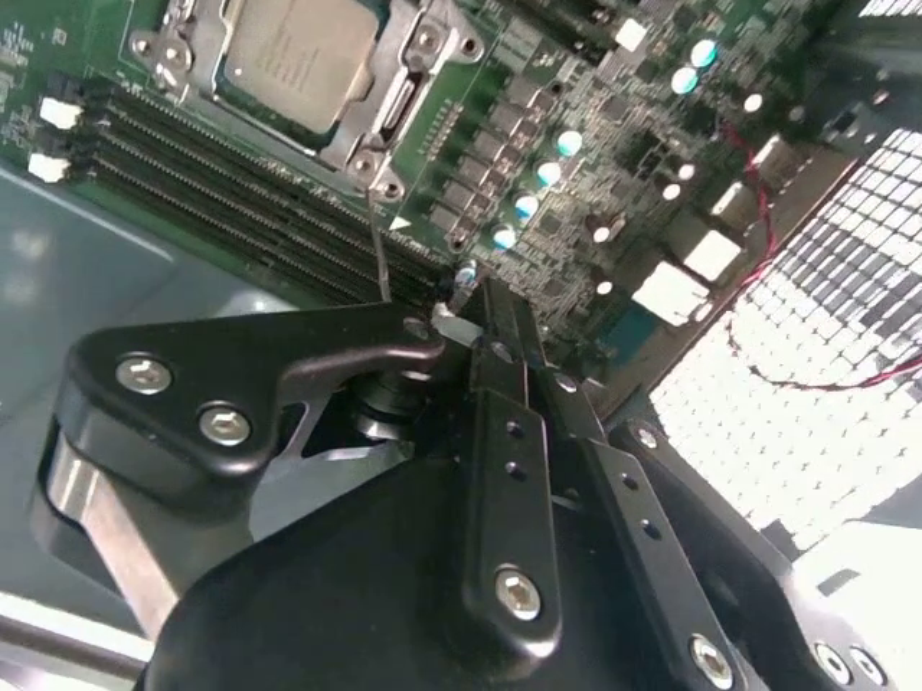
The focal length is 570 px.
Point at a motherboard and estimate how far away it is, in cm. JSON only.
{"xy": [513, 140], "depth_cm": 20.5}
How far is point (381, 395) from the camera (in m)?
0.108
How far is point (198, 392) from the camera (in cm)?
7.2
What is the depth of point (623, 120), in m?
0.203
